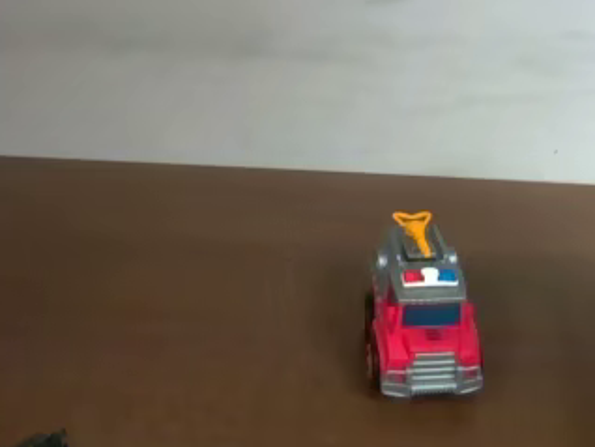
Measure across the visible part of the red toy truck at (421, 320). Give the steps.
Real size ≈ 11.1 cm
Edge pixels: (414, 214), (426, 393)
Size in the image = sqrt((426 - 414)^2 + (393 - 214)^2) = 179 px
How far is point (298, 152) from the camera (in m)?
0.626
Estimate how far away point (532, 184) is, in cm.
61.4
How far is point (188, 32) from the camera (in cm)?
57.6
